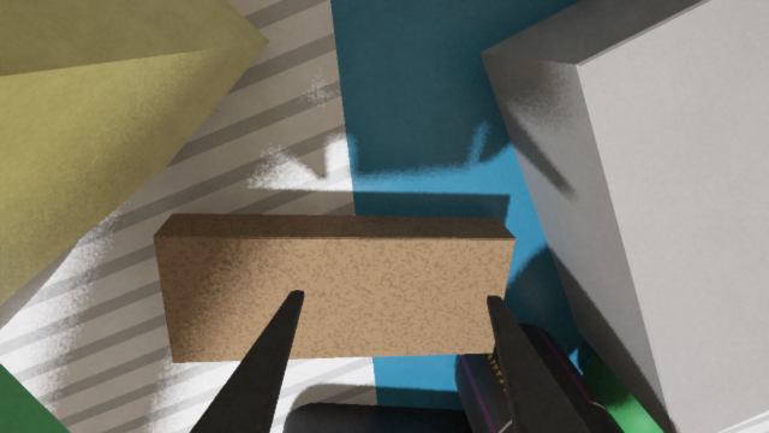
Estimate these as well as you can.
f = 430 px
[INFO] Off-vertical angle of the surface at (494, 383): 0°
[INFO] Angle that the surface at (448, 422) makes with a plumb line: 0°
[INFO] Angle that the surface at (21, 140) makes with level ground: 90°
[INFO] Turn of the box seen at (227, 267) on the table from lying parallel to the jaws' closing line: 3°
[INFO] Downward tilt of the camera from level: 66°
